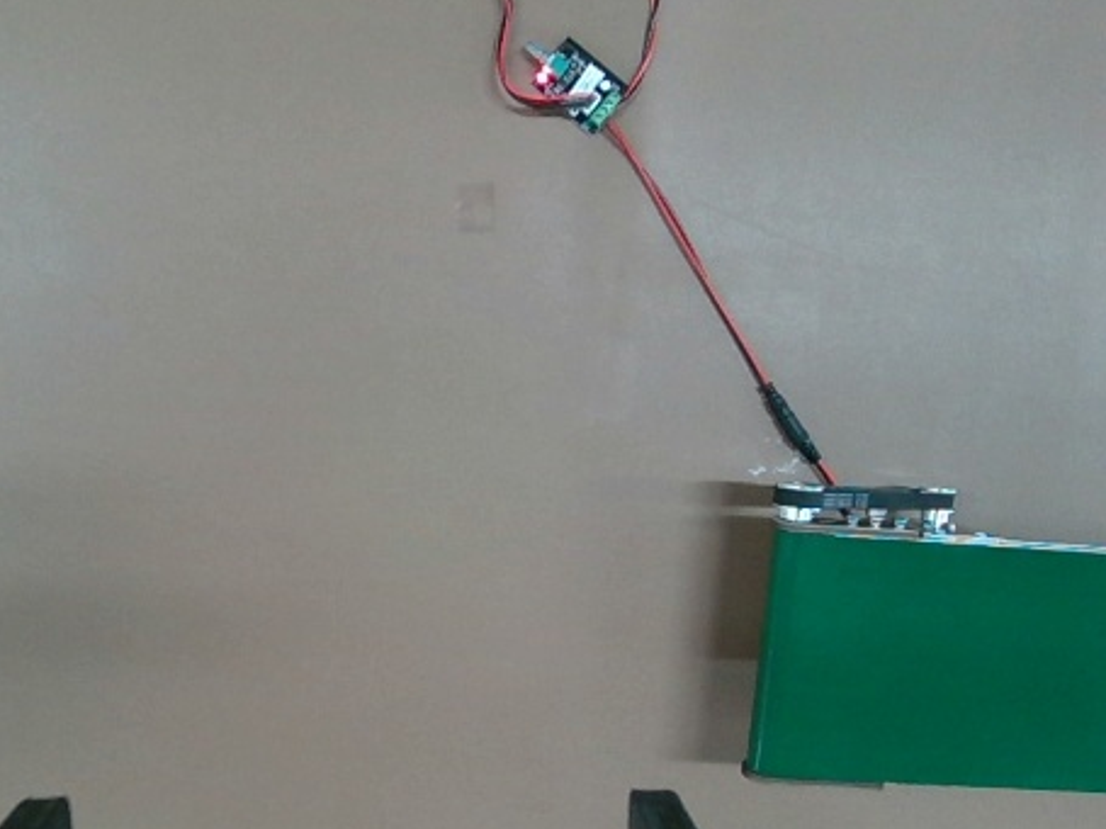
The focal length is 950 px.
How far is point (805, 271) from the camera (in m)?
0.589
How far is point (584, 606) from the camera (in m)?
0.612
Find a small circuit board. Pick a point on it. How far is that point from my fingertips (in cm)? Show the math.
Where the fingertips would meet: pixel (357, 816), depth ≈ 16.4 cm
Small circuit board: pixel (567, 71), depth ≈ 56.2 cm
Forward = object depth - fingertip depth = 56.2 - 16.4 = 39.8 cm
Right of the fingertips ≈ 10.1 cm
Down from the fingertips ≈ -29.5 cm
Total distance = √(forward² + right² + down²) = √(39.8² + 10.1² + (-29.5)²) = 50.6 cm
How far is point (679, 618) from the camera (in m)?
0.615
